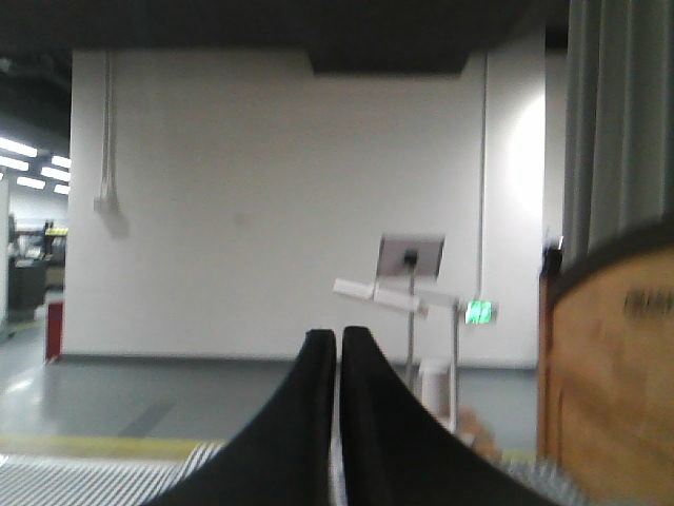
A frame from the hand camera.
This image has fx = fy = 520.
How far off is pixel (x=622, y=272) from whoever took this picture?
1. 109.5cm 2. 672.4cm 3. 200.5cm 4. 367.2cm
1
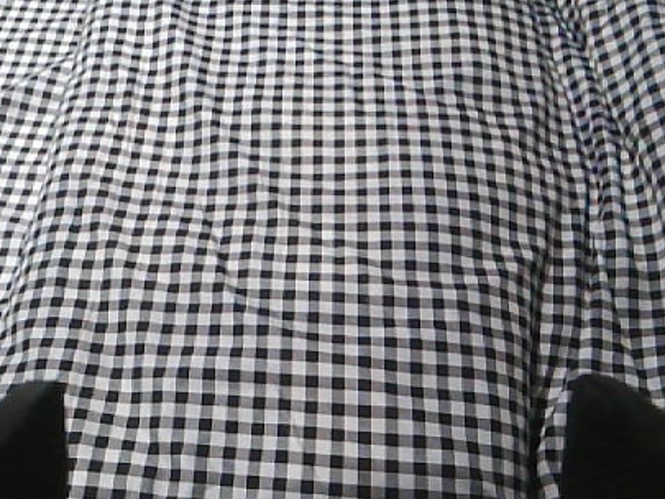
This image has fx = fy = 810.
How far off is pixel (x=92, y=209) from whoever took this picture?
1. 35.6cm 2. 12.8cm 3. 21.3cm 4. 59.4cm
4
